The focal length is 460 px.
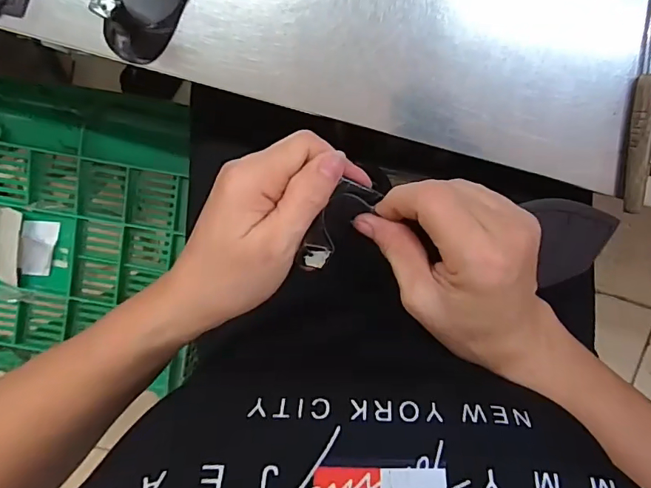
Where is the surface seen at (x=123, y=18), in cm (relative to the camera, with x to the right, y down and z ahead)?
(-13.7, -15.6, 32.2)

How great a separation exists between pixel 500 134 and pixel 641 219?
3.095 feet

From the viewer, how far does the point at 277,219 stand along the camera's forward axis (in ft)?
0.793

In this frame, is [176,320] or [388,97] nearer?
[176,320]

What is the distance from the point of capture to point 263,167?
24.5cm

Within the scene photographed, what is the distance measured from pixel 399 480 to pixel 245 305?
11.1 centimetres

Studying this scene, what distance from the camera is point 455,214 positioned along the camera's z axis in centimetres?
21.5

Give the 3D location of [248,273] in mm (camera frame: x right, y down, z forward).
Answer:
(-37, 14, 243)

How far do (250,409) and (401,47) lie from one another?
26.0cm

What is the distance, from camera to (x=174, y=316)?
0.259m

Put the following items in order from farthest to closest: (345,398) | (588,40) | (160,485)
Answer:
(588,40)
(345,398)
(160,485)

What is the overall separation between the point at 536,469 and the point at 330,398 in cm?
9.4

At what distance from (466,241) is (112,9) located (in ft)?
0.899

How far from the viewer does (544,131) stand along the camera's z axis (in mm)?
325

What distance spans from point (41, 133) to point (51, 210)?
9.8 cm

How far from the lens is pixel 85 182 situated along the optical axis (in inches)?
24.75

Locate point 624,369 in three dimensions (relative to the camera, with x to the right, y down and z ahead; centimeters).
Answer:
(78.6, 32.8, 114.6)

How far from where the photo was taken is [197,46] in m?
0.348

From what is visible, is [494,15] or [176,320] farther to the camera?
[494,15]

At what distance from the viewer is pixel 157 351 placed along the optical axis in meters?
0.265

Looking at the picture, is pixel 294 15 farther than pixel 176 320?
Yes

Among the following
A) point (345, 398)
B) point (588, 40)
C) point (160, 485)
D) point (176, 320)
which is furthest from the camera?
point (588, 40)

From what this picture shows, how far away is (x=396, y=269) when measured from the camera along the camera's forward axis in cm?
25.6
